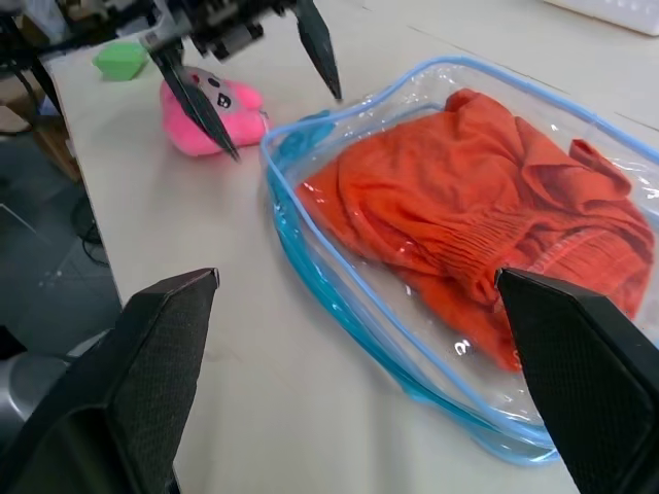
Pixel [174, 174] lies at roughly 34.4 centimetres from the camera.
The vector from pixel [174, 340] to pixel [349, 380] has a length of 14.6 centimetres.
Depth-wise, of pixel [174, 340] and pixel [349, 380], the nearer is pixel [174, 340].
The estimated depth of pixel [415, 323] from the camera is 21.6 centimetres.
